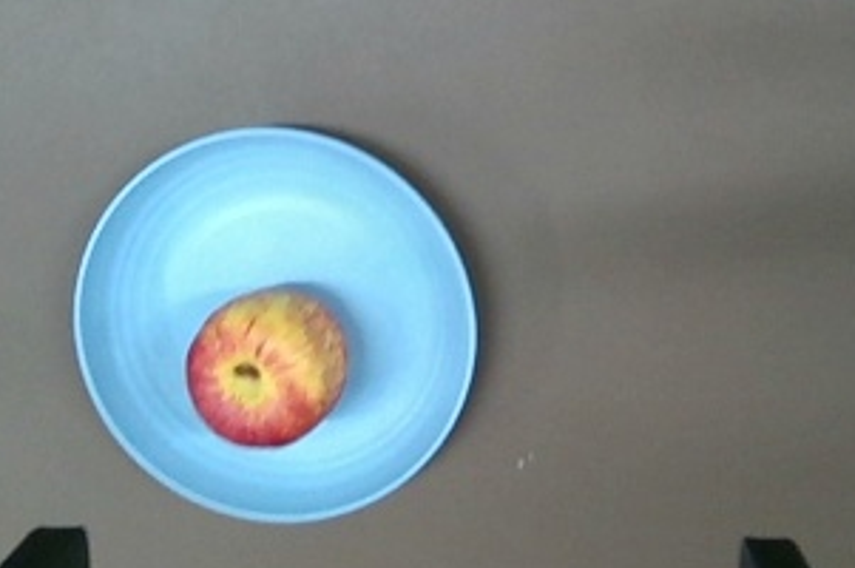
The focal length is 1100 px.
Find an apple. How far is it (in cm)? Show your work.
Pixel: (265, 362)
Opposite edges: (186, 369), (347, 369)
Size in the image = 347 - 186 = 161 px
Actual size ≈ 7.4 cm
Distance from the camera = focal length × actual size / size in the image = 1100 × 7.4 / 161 = 50.6 cm
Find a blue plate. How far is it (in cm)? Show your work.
Pixel: (396, 231)
Opposite edges: (132, 183), (419, 470)
Size in the image = √((419 - 132)² + (470 - 183)²) = 406 px
Actual size ≈ 20.0 cm
Distance from the camera = focal length × actual size / size in the image = 1100 × 20.0 / 406 = 54.2 cm
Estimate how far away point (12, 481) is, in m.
0.587
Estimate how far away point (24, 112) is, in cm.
55.4
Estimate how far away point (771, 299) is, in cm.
54.5
